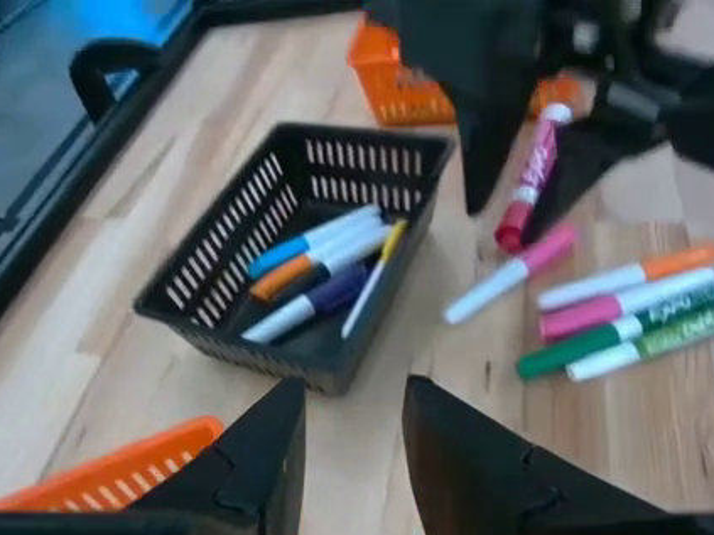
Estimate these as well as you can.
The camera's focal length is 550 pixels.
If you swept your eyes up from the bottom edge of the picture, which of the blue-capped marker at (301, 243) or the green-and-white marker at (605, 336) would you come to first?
The green-and-white marker
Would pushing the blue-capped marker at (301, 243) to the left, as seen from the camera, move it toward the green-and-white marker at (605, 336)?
No
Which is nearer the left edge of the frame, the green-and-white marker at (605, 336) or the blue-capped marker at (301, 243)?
The blue-capped marker
